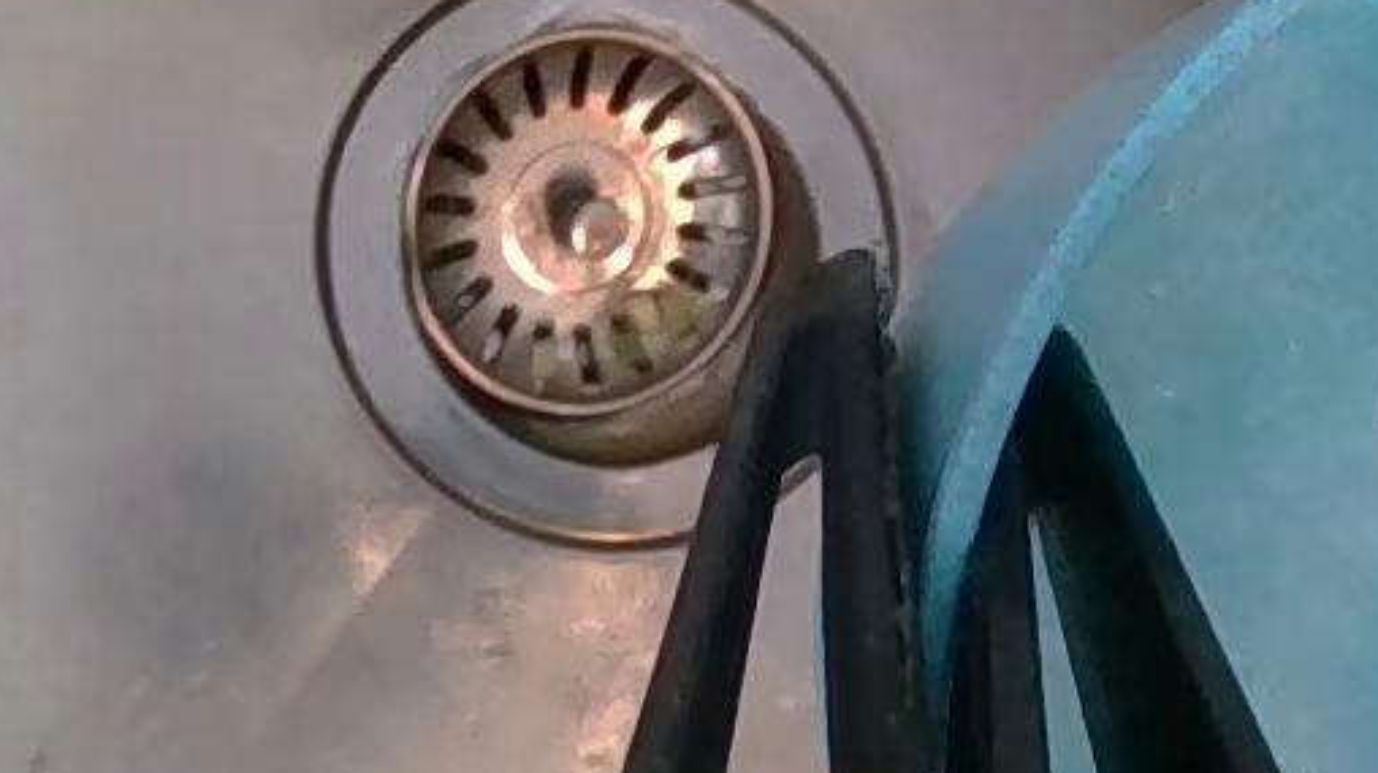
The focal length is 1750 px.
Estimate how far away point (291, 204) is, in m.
0.334
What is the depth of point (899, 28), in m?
0.366
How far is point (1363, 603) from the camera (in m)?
0.187
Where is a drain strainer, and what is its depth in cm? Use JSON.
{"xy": [606, 164], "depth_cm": 35.2}
